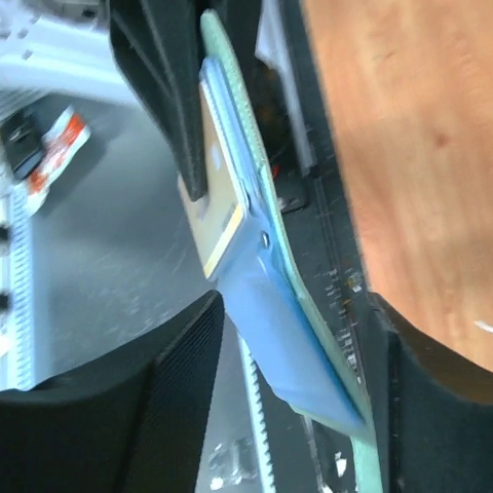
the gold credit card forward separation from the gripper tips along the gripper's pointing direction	42mm.
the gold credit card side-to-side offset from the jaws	Left: 32mm.
